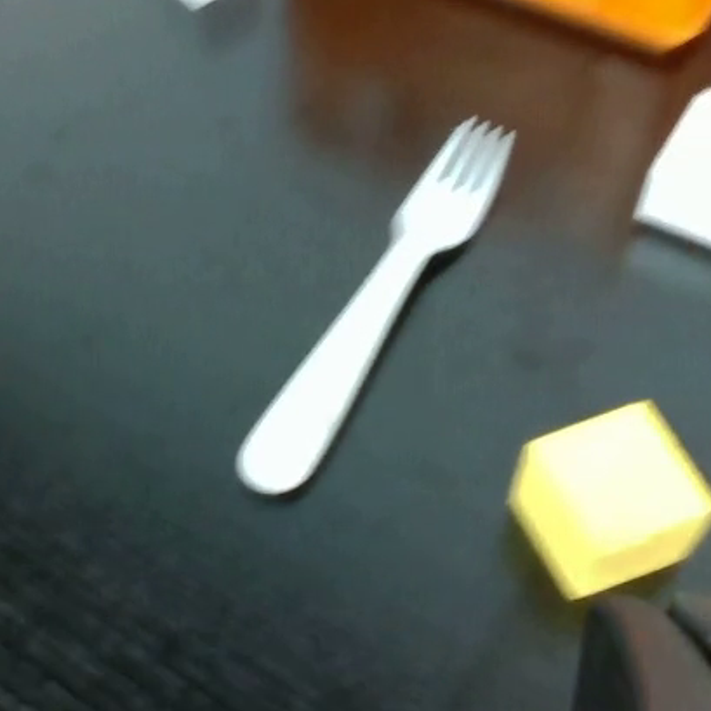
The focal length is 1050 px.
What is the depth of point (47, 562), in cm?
31.9
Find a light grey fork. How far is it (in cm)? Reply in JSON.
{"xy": [445, 205], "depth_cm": 37.6}
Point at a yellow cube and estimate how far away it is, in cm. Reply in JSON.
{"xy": [612, 501], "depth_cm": 27.6}
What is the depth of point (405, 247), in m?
0.365
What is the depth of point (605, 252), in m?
0.364
